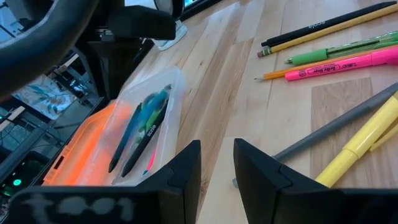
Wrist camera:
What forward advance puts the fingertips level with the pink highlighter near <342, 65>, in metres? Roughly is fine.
0.10
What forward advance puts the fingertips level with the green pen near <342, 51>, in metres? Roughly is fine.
0.12
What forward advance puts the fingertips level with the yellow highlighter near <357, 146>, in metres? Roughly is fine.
0.02
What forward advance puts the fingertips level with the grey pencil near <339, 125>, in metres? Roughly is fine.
0.05
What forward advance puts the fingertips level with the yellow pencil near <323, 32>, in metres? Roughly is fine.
0.16
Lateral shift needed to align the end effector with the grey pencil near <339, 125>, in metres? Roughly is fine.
right: 0.10
